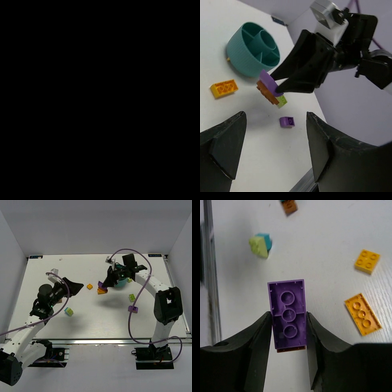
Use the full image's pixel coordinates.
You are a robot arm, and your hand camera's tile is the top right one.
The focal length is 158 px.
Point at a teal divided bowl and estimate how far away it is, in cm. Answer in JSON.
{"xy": [253, 48], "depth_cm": 44.2}
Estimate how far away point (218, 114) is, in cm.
38.1
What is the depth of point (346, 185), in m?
0.062
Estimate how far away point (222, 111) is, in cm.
39.3
